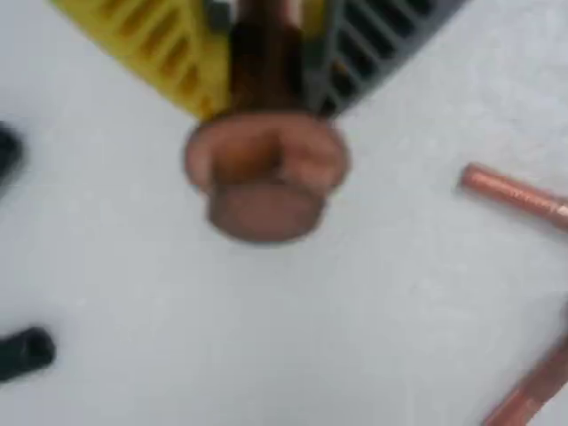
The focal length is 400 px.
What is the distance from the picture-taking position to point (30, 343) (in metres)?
0.228

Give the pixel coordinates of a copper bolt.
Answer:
(266,173)
